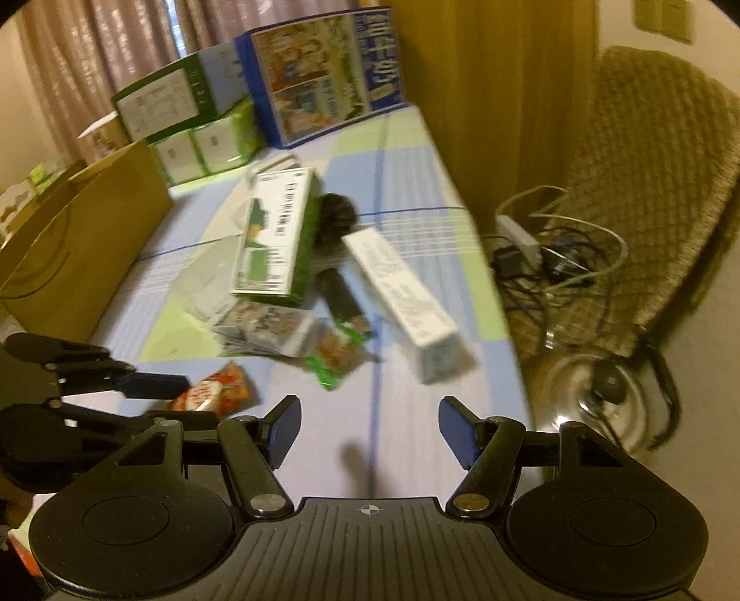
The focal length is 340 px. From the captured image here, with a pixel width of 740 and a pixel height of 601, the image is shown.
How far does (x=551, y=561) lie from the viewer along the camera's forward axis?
0.039 m

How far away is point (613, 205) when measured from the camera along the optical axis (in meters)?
0.543

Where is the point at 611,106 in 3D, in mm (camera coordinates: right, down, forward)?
(482, -424, 460)

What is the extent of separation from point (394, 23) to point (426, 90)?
6.66 inches

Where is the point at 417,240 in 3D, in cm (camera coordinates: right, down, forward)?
(4.6, -7.5, 31.7)

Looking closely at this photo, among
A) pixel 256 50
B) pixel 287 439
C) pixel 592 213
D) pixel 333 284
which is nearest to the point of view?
pixel 287 439

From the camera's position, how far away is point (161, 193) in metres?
0.443

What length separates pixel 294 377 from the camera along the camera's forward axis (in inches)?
9.30

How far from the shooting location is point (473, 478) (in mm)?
66

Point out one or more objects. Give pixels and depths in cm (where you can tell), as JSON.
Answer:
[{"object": "chair", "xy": [656, 185]}, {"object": "cardboard box", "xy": [88, 240], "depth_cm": 29.7}, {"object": "tablecloth", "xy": [407, 152], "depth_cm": 44.7}]

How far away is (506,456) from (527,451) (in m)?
0.013

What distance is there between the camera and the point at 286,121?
49.3 cm

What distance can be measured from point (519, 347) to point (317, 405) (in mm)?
492

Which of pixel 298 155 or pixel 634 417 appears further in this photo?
pixel 298 155

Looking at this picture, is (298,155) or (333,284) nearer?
(333,284)

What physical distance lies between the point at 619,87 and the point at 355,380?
28.16 inches

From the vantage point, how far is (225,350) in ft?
0.849

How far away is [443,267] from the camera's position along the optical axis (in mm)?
288
